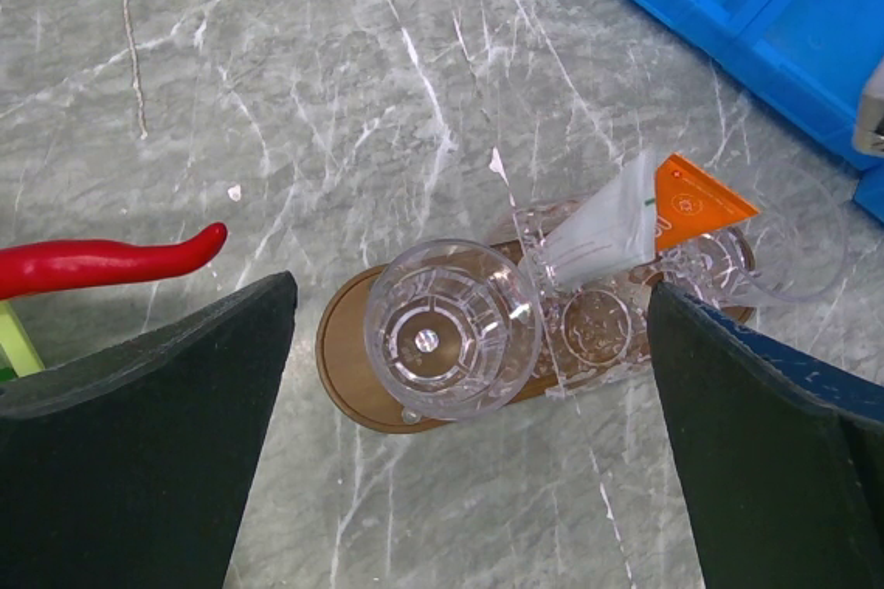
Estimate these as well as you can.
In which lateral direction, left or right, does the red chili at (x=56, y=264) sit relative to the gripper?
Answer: Should be left.
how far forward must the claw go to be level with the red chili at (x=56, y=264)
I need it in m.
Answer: The red chili at (x=56, y=264): 0.058 m.
